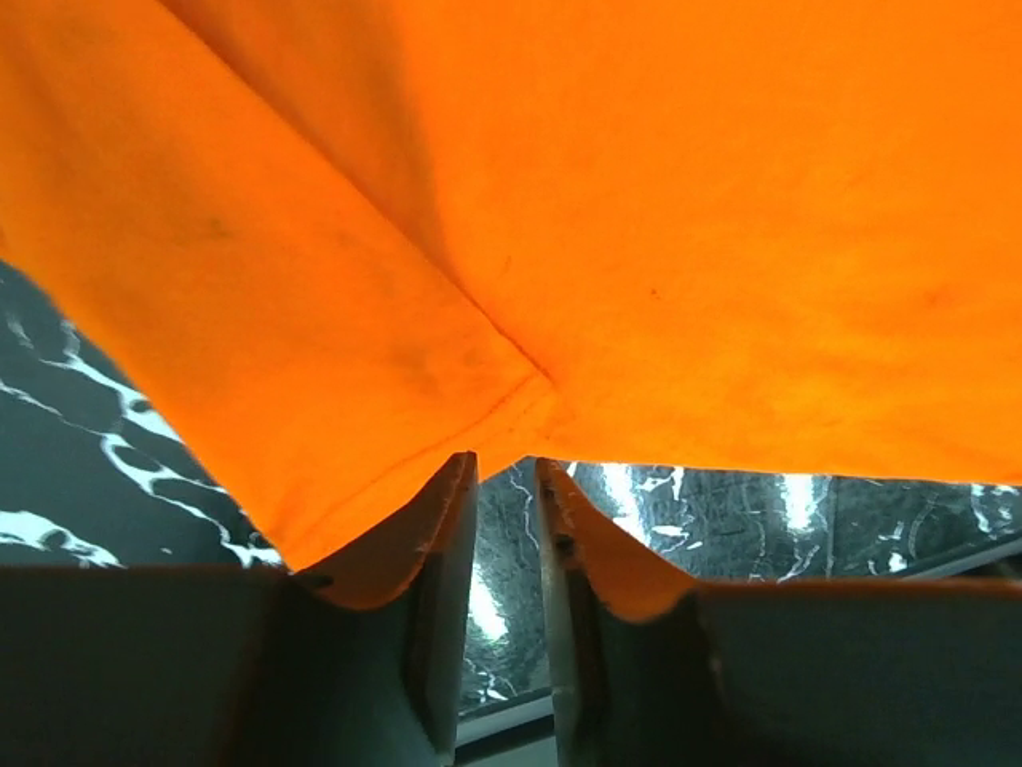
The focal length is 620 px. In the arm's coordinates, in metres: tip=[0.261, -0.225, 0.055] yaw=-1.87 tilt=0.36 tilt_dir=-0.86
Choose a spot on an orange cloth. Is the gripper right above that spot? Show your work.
Orange cloth: pixel (377, 238)
Where the gripper would land: (480, 385)
Offset right in the image ≈ -0.026 m
Offset up in the image ≈ 0.045 m
Image right, in the arm's axes = (cos(yaw), sin(yaw)) = (cos(-1.87), sin(-1.87)) = (-0.295, -0.956)
Image up, in the arm's axes = (-sin(yaw), cos(yaw)) = (0.956, -0.295)
Move = offset right · image right + offset up · image up = -0.026 · (-0.295, -0.956) + 0.045 · (0.956, -0.295) = (0.051, 0.012) m
New position = tip + move = (0.261, -0.225) + (0.051, 0.012) = (0.312, -0.213) m
Distance to move = √(0.051² + 0.012²) = 0.052 m
Lined up (within 0.02 m)? 0.052 ≥ 0.02, so no
